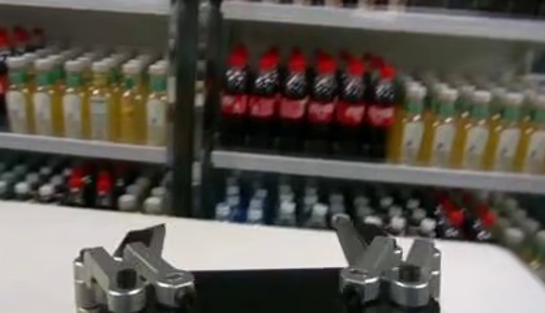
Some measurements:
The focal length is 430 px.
Q1. What is the depth value of the spot at (63, 86)?
A1. about 1.05 meters

Q2. Tell me how far it is between the spot at (63, 86) and the spot at (365, 47).
A2. about 0.86 meters

Q3. the camera and the spot at (131, 194) more than 2.3 meters apart? Answer yes or no.
A3. no

Q4. Is the camera more than 0.8 meters away from the spot at (365, 47)? Answer yes or no.
A4. yes

